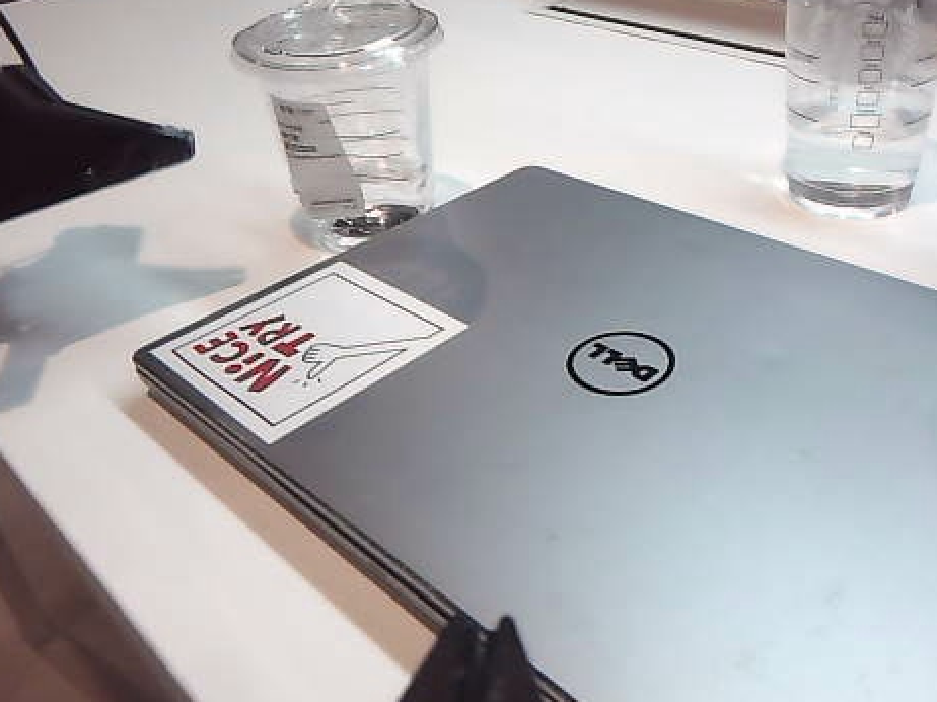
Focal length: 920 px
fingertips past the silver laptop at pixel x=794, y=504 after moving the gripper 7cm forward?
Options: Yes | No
No
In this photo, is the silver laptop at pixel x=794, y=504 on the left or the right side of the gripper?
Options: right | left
right
